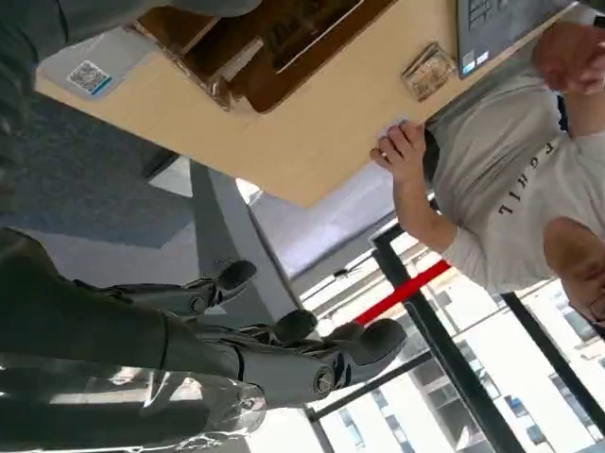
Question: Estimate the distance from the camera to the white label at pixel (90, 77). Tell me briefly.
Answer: Estimated at 11.8 inches.

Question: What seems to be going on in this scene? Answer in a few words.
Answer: Robot hand working at a table

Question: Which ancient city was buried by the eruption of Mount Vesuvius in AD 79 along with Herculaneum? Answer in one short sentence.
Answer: Pompeii was buried by the eruption.

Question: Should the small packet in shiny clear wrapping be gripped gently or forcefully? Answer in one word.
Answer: Gently

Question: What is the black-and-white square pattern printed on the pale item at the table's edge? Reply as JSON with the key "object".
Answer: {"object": "QR code"}

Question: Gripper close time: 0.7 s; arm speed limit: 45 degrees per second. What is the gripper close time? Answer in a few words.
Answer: 0.7 s

